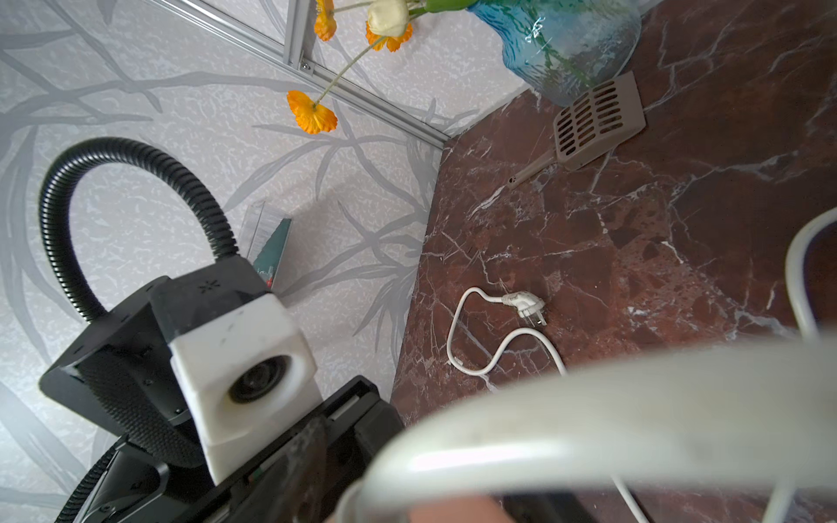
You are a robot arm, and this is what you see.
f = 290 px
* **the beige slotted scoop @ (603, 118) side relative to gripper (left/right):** right
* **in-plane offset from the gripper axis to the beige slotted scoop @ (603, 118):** right by 0.231 metres, then up by 0.075 metres
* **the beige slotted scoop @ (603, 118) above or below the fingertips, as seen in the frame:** above
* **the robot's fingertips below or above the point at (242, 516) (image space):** above
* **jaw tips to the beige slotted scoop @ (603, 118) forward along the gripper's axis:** 0.329 metres
